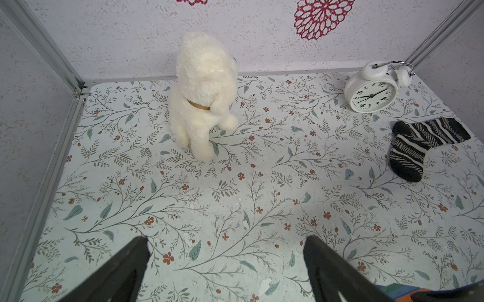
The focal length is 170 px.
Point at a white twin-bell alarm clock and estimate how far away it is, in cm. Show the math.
Position in the image: (370, 91)
Opposite edges: (364, 66), (394, 100)
Size in the image = √((394 − 364)² + (100 − 66)²) = 45 px
True size ≈ 11.3 cm
Depth = focal length × true size ÷ size in the image = 170 × 11.3 ÷ 45 = 42.7 cm
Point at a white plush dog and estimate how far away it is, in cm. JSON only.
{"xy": [200, 99], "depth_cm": 28.8}
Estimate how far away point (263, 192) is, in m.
0.373
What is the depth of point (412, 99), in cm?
54.5
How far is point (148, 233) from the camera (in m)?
0.322
